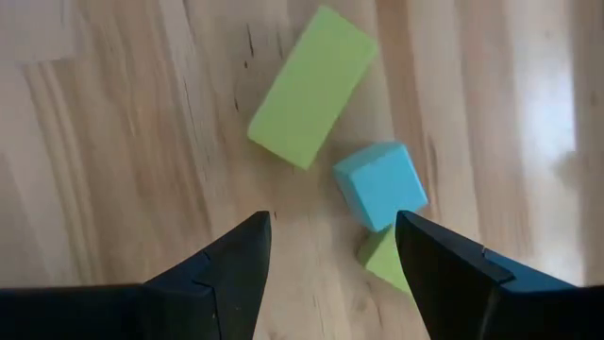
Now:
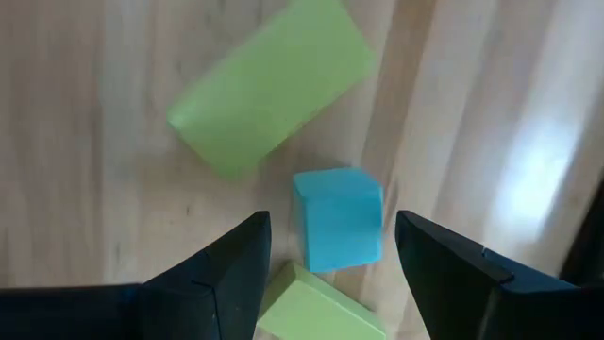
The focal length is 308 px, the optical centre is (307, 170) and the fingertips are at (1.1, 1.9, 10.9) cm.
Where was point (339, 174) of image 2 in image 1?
[374, 149]
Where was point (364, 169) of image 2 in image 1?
[397, 139]
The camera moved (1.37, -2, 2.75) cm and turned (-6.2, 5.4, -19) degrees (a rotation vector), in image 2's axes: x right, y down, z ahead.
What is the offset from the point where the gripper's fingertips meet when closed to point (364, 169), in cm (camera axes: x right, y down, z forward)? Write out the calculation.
Same point in image 1: (397, 139)
Lens distortion: small
Without the rotation = (397, 139) rotated by (6.2, -5.4, 19) degrees = (378, 133)
Shift in y = 133 - 169 = -36 px
Pixels from centre = 133 - 170 = -37 px
Depth = (focal length × move down - pixels from centre × move ahead) / shift = (308 × (-2) - (-37) × 2.75) / (-36) = (-616 - (-101.75)) / (-36) = -514.25 / (-36) = 14.3 cm
Right of the camera = (x - centre x) × depth / focal length = (364 - 307) × 14.3 / 308 = 2.6 cm
Down from the camera = (y - centre y) × depth / focal length = (169 - 170) × 14.3 / 308 = 0.0 cm
Offset = (right, down, depth) - fingertips = (2.6, 0.0, 14.3) - (1.1, 1.9, 10.9) = (1.5, -1.9, 3.4) cm
Between the fingers? no
